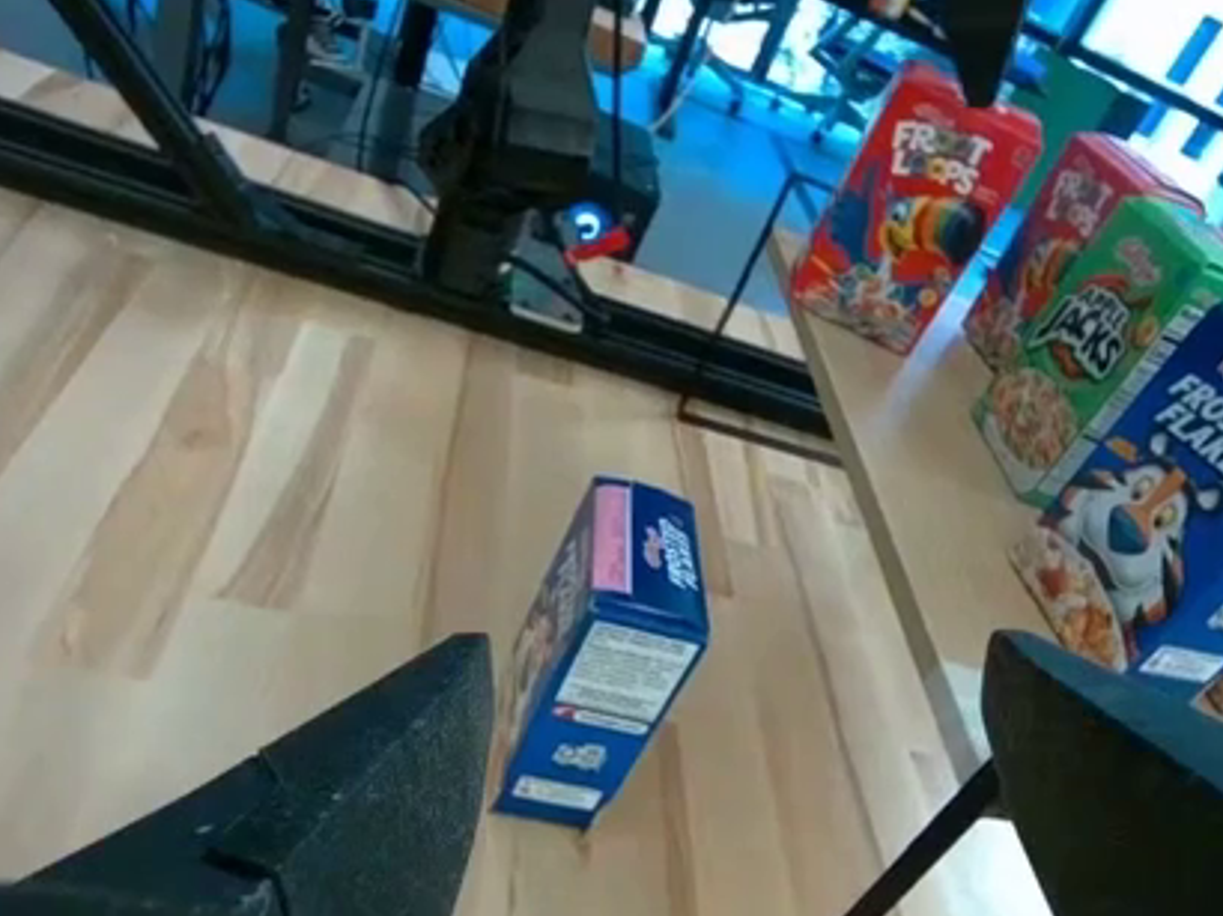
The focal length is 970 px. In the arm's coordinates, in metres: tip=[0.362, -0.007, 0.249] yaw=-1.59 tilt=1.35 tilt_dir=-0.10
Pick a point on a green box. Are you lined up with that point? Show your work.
Green box: pixel (1158, 270)
Going straight down, the gripper lands: below the image
Gap right in the image ≈ 0.191 m
Gap up in the image ≈ 0.294 m
Image right, in the arm's axes = (cos(yaw), sin(yaw)) = (cos(-1.59), sin(-1.59)) = (-0.019, -1.000)
Image up, in the arm's axes = (-sin(yaw), cos(yaw)) = (1.000, -0.019)
Move = gap right × image right + gap up × image up = 0.191 × (-0.019, -1.000) + 0.294 × (1.000, -0.019) = (0.290, -0.197) m
New position = tip + move = (0.362, -0.007) + (0.290, -0.197) = (0.652, -0.204) m
Length of the move = √(0.290² + (-0.197)²) = 0.351 m
Lined up (within 0.02 m)? 0.351 ≥ 0.02, so no
